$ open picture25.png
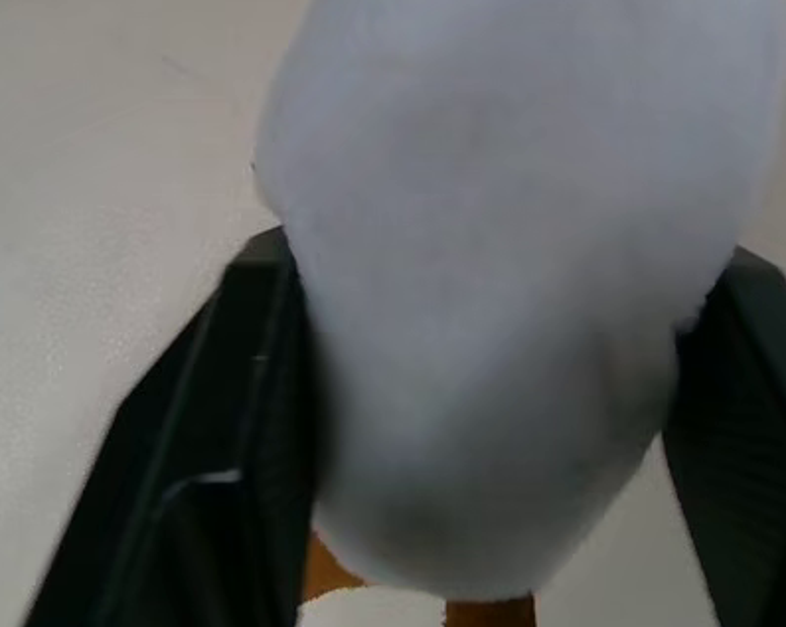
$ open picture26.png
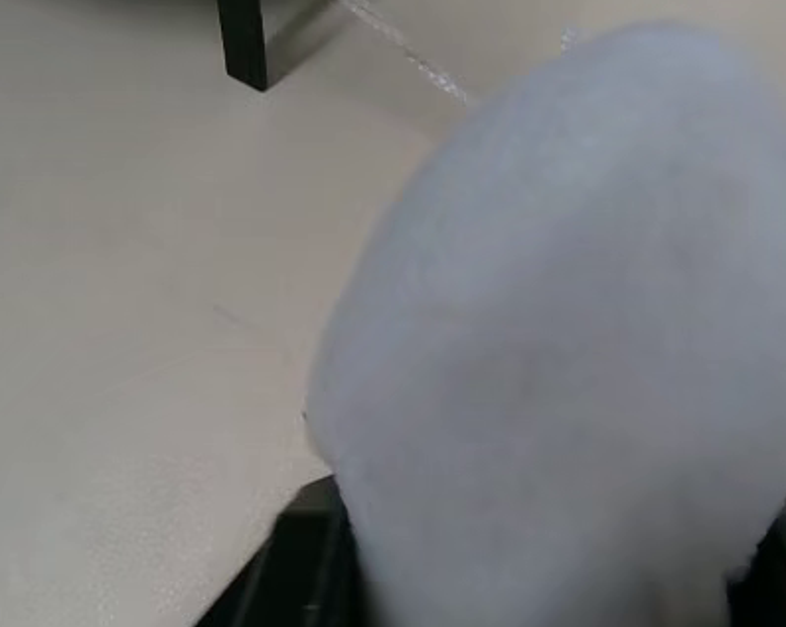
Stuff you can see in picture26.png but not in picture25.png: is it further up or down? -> up
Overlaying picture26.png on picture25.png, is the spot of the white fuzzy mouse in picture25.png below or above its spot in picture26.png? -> above
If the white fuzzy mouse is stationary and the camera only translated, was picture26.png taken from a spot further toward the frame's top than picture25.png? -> yes
